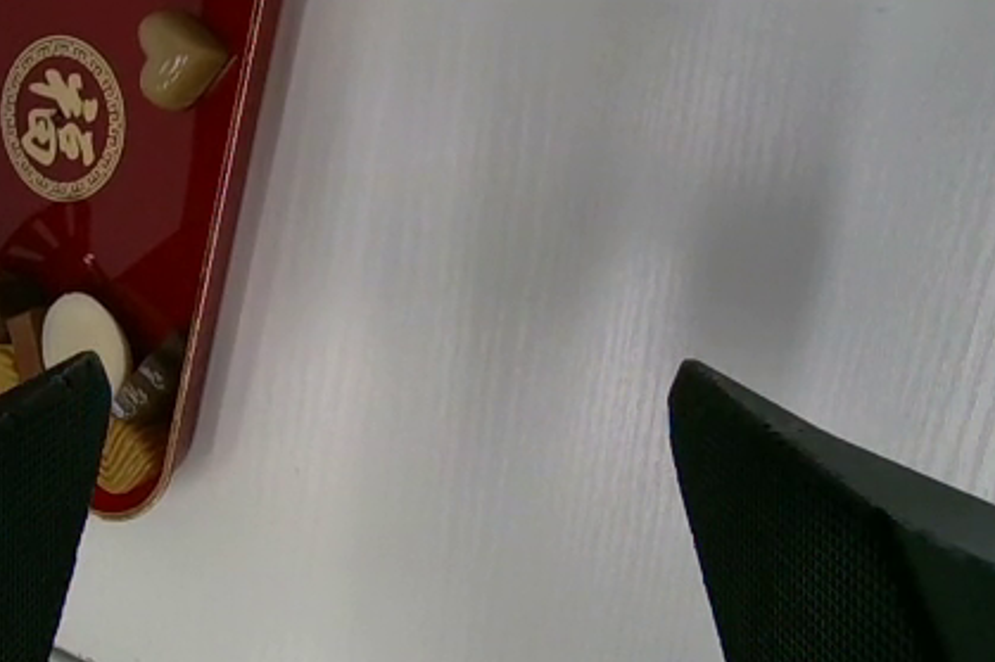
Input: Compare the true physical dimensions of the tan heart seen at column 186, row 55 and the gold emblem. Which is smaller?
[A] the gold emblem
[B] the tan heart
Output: [B] the tan heart
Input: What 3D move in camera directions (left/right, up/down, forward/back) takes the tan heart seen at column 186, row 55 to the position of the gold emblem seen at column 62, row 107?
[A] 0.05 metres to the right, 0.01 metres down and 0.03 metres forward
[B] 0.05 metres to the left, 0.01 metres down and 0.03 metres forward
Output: [B] 0.05 metres to the left, 0.01 metres down and 0.03 metres forward
